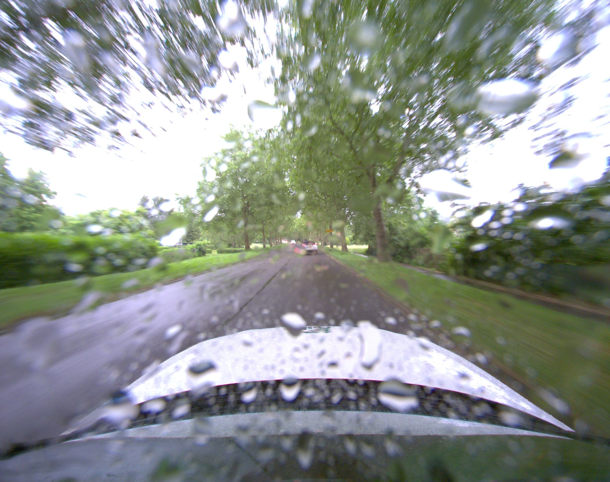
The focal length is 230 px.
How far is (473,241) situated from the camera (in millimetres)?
13063

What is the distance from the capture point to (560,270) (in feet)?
32.4

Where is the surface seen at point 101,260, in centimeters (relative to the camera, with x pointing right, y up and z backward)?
(-1361, -133, -1492)

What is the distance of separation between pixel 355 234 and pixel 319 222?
20913mm

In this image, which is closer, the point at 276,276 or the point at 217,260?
the point at 276,276

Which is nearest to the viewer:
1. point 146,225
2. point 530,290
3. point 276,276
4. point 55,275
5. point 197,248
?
point 276,276

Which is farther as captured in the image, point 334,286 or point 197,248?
point 197,248

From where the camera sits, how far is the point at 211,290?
7.35 metres

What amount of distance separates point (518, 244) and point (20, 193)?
60467 millimetres

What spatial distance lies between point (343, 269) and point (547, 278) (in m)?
9.16

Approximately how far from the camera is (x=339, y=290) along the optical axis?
682 centimetres

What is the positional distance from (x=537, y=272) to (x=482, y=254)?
2.77m

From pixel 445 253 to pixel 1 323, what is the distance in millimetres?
21646

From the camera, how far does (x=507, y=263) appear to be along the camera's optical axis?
12.1 meters

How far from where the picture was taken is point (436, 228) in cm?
2215

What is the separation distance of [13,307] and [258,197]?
32.6 metres

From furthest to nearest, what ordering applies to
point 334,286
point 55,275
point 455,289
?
1. point 55,275
2. point 334,286
3. point 455,289

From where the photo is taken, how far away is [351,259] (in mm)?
15057

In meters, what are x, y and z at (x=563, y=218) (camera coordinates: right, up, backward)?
(11.29, 0.95, -10.12)

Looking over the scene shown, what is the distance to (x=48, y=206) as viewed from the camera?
4090 centimetres

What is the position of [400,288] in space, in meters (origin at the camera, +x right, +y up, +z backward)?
(2.50, -1.32, -6.27)

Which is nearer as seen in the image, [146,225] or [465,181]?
[465,181]

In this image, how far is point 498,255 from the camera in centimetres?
1328
